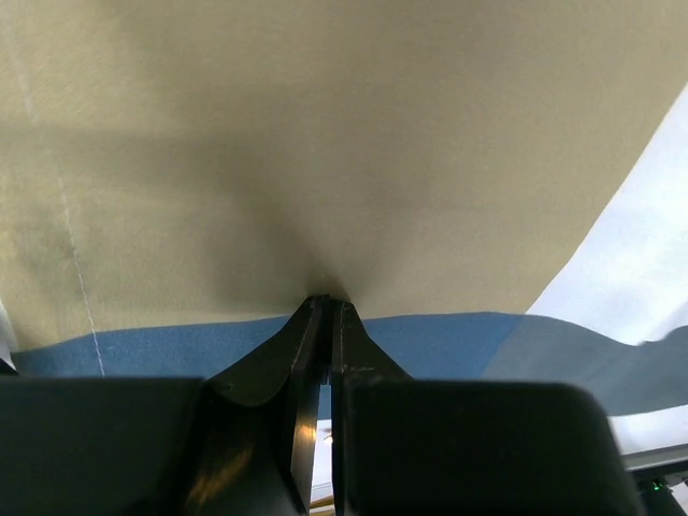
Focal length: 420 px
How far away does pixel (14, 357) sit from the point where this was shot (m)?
0.125 metres

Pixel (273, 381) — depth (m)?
0.078 metres

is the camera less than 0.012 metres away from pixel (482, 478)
no

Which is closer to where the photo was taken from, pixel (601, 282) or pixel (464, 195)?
pixel (464, 195)

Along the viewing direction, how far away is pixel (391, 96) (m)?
0.095 metres

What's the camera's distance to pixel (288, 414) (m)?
0.076 metres

